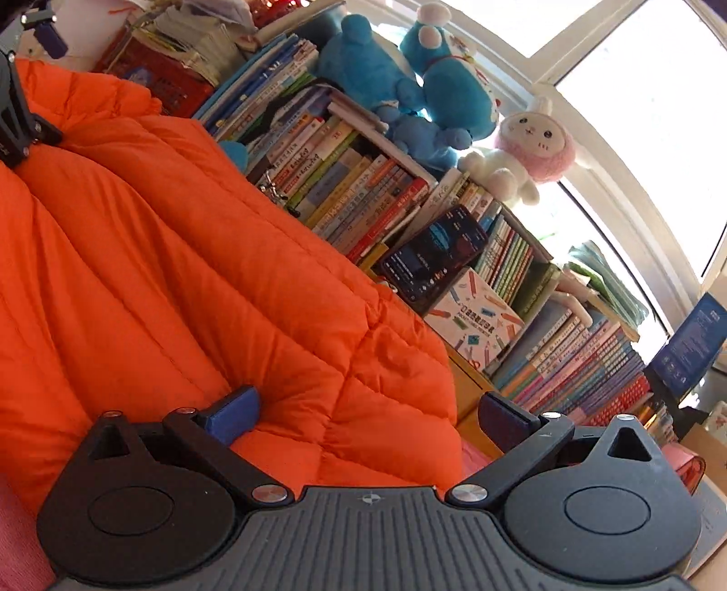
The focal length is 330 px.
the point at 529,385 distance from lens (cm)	47.5
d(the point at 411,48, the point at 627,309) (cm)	60.3
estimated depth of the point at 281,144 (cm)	46.1
